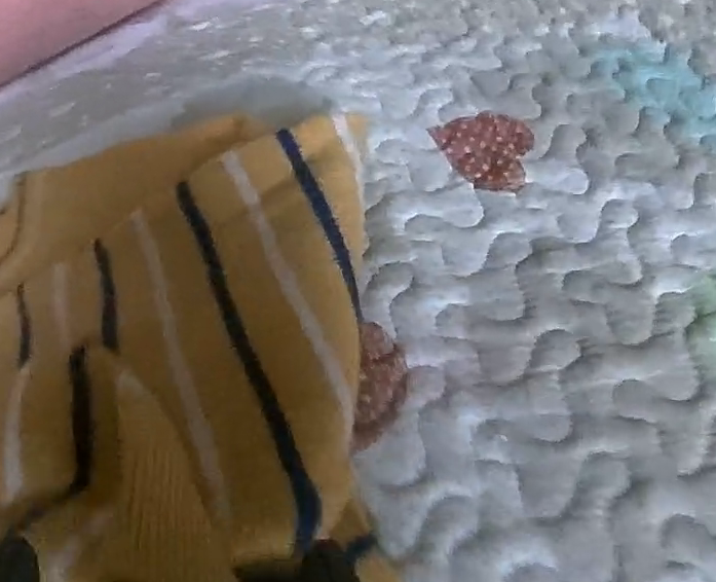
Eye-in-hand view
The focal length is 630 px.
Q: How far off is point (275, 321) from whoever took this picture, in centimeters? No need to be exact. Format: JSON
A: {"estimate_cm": 19}
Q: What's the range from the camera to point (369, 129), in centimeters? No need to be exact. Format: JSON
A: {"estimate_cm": 29}
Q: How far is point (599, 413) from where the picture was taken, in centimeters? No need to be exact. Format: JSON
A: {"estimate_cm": 19}
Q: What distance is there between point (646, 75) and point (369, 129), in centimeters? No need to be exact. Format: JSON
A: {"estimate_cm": 14}
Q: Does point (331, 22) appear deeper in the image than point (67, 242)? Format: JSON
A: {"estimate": true}
